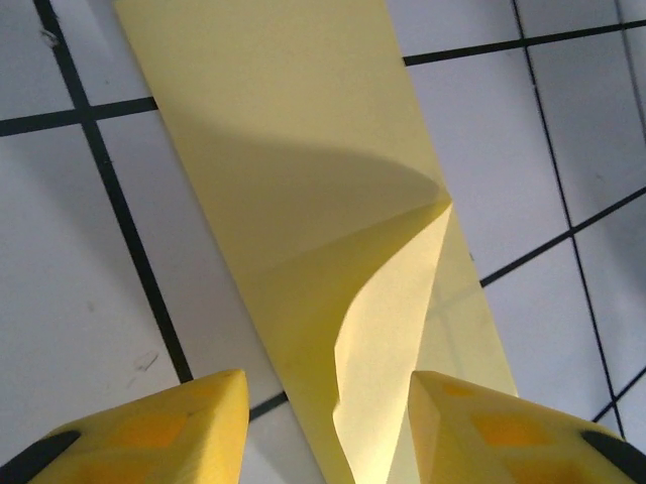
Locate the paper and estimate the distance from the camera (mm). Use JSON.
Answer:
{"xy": [283, 151], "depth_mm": 135}

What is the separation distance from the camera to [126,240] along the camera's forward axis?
112 millimetres

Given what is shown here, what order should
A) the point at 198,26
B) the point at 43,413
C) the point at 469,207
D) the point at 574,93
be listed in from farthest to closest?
the point at 574,93 > the point at 469,207 > the point at 198,26 > the point at 43,413

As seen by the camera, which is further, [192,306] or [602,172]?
[602,172]

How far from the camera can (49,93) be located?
0.105 meters

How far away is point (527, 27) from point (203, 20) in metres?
0.165

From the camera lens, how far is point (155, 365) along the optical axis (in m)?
0.114

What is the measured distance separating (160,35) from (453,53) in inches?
4.82

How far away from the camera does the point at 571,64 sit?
21.6 centimetres

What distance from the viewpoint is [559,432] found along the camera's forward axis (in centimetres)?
6.4

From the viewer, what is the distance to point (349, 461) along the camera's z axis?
0.136 metres

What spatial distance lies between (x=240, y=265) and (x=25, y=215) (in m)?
0.058

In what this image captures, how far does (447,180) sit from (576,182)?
9.5 centimetres

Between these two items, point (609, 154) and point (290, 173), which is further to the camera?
point (609, 154)

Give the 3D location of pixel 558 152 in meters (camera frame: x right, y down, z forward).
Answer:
(0.124, -0.048, 0.207)

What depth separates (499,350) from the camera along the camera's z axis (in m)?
0.180

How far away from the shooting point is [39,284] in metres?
0.102

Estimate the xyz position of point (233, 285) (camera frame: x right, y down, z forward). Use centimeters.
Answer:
(-2.8, 1.3, 12.6)
